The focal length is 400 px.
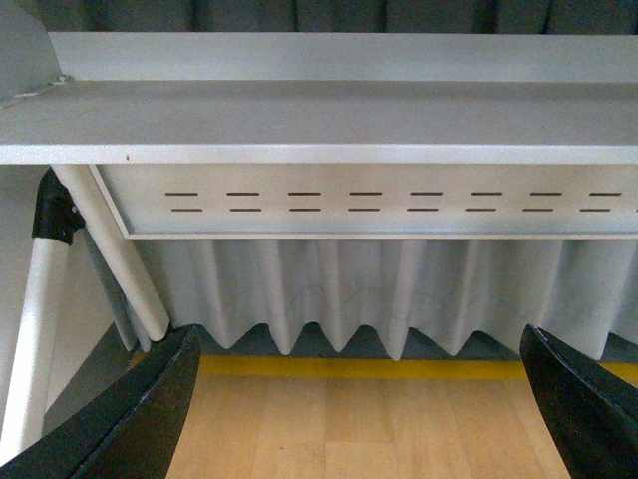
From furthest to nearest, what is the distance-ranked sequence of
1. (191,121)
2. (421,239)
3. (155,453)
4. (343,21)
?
1. (421,239)
2. (343,21)
3. (191,121)
4. (155,453)

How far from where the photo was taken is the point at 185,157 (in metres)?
0.378

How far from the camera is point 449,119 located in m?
0.439

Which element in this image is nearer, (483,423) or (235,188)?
(235,188)

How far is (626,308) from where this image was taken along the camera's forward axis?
716mm

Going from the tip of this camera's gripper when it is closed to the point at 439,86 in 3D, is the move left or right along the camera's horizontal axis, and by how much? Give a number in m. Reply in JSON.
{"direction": "right", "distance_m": 0.152}

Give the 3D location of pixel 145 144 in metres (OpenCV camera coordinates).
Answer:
(-0.165, -0.096, 0.376)

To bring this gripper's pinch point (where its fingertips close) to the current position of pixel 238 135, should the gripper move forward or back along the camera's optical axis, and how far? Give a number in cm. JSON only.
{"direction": "forward", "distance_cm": 28.8}

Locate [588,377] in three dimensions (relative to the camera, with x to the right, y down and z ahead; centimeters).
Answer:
(5.3, 2.6, 7.7)

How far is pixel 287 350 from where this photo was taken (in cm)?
78.6

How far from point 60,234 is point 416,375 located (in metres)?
0.670

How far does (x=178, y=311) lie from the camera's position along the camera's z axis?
77.4 centimetres

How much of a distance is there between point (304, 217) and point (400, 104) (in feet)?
0.688

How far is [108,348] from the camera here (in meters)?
0.727

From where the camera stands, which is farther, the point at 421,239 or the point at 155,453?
the point at 421,239

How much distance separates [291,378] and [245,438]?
15.0 centimetres

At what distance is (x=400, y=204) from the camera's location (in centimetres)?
57.6

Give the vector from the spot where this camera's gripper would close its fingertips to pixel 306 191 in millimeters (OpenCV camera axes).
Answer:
(-26, -97, 457)

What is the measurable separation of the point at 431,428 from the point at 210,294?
0.460 m

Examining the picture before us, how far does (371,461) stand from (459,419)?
0.607 ft

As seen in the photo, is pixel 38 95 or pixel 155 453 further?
pixel 38 95

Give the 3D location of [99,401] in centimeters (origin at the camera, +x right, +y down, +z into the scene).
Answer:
(-3.9, 2.8, 7.0)

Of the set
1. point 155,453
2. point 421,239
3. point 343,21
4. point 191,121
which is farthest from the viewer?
point 421,239

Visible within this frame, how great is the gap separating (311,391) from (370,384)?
117 millimetres

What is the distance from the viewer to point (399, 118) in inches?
17.31

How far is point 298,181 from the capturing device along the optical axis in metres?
0.546

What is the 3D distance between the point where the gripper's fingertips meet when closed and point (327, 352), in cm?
78.1
